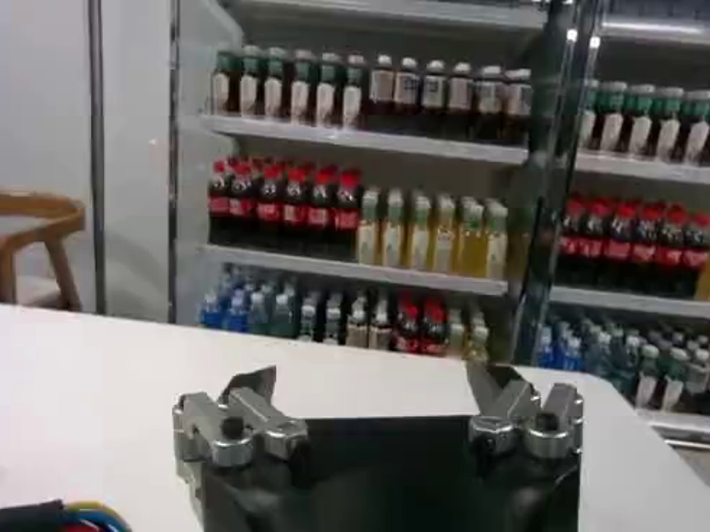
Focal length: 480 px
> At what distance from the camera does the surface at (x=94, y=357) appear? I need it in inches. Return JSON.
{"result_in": 21.2}
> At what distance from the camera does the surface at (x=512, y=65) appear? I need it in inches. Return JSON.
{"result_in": 60.1}
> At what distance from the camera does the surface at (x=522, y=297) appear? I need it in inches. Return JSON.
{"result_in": 48.8}
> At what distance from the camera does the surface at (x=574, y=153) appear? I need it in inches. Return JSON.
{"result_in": 45.6}
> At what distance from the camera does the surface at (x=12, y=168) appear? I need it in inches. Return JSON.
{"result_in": 80.0}
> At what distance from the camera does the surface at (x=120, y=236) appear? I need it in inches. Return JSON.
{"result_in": 80.3}
